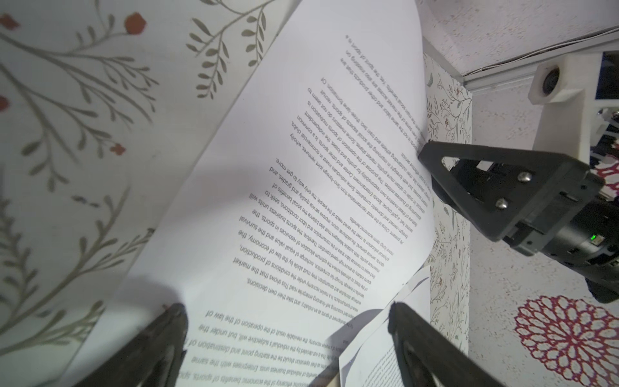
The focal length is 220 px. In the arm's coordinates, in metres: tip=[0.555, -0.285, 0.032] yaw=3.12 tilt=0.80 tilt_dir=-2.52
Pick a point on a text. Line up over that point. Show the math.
Text: pixel (279, 294)
Going straight down, the gripper lands at: (249, 287)
Gap right in the picture ≈ 0.020 m
Gap up in the picture ≈ -0.010 m
Picture right, in the arm's axes = (cos(yaw), sin(yaw)) = (cos(3.12), sin(3.12)) = (-1.000, 0.022)
Picture up, in the arm's axes = (-sin(yaw), cos(yaw)) = (-0.022, -1.000)
Move = gap right * picture right + gap up * picture up = 0.020 * (-1.000, 0.022) + (-0.010) * (-0.022, -1.000) = (-0.020, 0.010) m
Target = tip + move = (0.555, -0.285) + (-0.020, 0.010) = (0.535, -0.275) m
Distance to move = sqrt((-0.020)^2 + 0.010^2) = 0.022 m
Lined up to begin with (within 0.02 m)? 0.022 >= 0.02, so no
